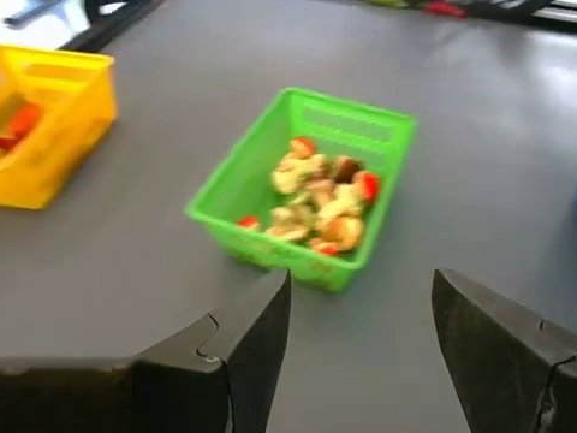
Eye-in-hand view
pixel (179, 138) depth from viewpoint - 380 mm.
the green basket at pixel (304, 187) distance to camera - 305 mm.
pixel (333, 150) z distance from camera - 340 mm.
